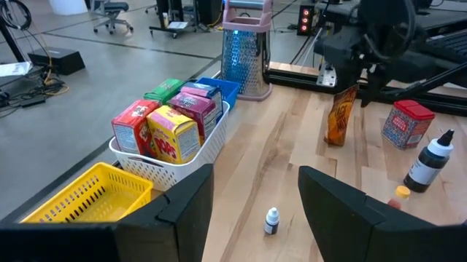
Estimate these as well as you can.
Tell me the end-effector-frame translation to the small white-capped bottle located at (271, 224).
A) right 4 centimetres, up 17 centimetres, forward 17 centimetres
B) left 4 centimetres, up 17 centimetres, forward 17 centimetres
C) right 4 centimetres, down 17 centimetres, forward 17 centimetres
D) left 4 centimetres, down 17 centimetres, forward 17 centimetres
C) right 4 centimetres, down 17 centimetres, forward 17 centimetres
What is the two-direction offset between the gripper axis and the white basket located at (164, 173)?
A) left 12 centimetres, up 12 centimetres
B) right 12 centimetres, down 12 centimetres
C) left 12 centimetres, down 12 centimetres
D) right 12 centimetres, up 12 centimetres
C) left 12 centimetres, down 12 centimetres
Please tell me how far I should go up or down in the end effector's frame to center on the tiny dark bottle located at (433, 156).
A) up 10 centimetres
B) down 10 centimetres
B) down 10 centimetres
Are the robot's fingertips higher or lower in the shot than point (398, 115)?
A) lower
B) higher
A) lower
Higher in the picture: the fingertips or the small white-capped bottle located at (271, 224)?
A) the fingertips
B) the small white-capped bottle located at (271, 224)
A) the fingertips
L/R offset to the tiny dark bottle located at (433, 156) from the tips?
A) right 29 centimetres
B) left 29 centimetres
A) right 29 centimetres
